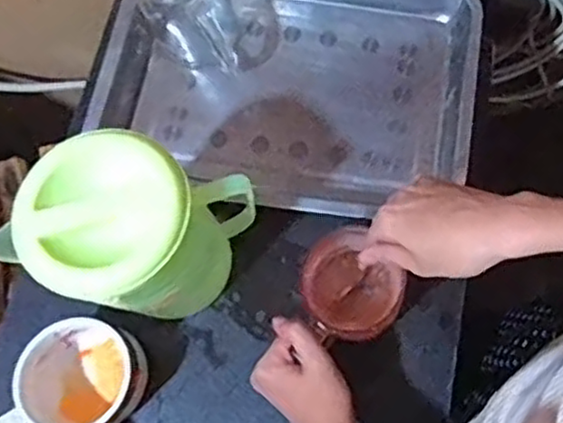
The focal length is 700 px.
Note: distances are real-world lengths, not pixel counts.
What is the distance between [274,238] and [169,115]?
164mm

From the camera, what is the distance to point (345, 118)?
68.0 cm

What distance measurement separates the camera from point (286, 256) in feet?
2.146

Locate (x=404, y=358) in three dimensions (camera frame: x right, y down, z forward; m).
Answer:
(0.110, 0.127, 0.622)

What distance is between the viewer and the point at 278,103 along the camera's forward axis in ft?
2.227

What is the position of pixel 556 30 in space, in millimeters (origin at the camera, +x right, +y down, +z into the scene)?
(403, -265, 962)

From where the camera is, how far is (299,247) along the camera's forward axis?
0.654 m

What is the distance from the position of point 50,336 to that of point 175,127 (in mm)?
218

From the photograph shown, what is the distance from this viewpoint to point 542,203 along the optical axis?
0.415 metres

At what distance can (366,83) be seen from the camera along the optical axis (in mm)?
700

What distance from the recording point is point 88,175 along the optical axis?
481 millimetres

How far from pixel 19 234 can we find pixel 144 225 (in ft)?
0.248

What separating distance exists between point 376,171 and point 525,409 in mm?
291

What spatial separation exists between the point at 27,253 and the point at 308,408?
0.717 feet

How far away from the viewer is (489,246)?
0.420 metres

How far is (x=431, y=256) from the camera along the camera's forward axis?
0.443 m

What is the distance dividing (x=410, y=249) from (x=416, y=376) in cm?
20.6

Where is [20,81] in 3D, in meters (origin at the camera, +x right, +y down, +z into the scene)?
(-0.304, -0.159, 0.883)
